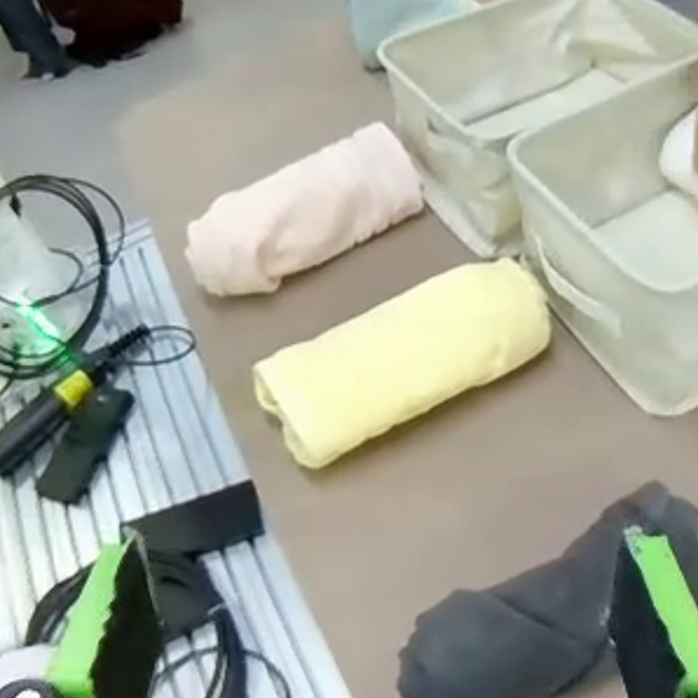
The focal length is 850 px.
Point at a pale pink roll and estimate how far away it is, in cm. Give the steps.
Position in the image: (347, 193)
Opposite edges: (192, 271), (410, 162)
Size in the image = √((410 − 192)² + (271 − 162)²) = 244 px
Physical size ≈ 23.1 cm
Depth = focal length × physical size / size in the image = 850 × 23.1 / 244 = 80.5 cm
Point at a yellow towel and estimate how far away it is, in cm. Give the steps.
Position in the image: (455, 333)
Opposite edges: (278, 420), (540, 288)
Size in the image = √((540 − 278)² + (420 − 288)²) = 293 px
Physical size ≈ 22.3 cm
Depth = focal length × physical size / size in the image = 850 × 22.3 / 293 = 64.7 cm
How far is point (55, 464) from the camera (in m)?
0.89
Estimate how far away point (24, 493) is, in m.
0.89
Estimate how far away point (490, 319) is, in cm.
63.6
